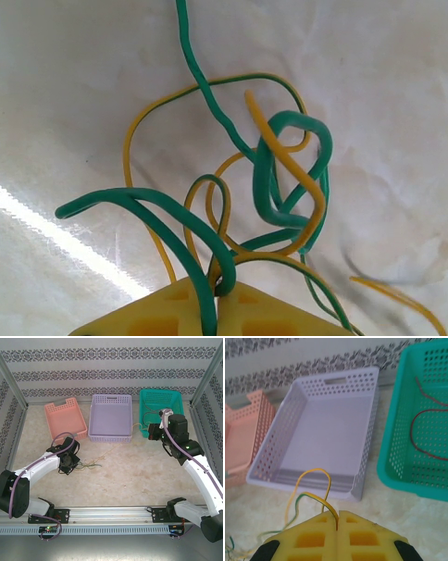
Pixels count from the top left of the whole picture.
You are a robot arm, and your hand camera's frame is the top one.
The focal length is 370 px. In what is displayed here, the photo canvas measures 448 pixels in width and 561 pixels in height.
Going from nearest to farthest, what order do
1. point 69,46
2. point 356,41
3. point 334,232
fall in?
point 69,46, point 356,41, point 334,232

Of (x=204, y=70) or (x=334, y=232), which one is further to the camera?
(x=334, y=232)

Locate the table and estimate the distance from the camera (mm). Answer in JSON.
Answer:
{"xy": [31, 51], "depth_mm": 100}

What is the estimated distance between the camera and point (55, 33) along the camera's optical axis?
0.100 m

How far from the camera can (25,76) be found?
10.1cm

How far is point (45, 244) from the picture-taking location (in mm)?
118

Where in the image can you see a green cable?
(189, 62)

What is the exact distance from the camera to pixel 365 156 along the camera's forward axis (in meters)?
0.139

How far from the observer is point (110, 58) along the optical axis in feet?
0.347

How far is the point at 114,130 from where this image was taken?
0.369ft

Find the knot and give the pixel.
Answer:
(285, 173)

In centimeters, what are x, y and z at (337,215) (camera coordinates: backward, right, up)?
(-14.5, 4.4, -1.9)

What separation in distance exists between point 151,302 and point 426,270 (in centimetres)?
14.1

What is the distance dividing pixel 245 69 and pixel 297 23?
0.022 m

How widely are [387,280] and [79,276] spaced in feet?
0.424

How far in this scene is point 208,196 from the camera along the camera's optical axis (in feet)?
0.419

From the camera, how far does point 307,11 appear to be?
11.6cm

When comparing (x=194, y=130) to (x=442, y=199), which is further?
(x=442, y=199)

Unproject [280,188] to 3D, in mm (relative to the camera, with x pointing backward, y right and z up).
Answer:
(-135, 20, -7)

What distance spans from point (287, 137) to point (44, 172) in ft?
0.267
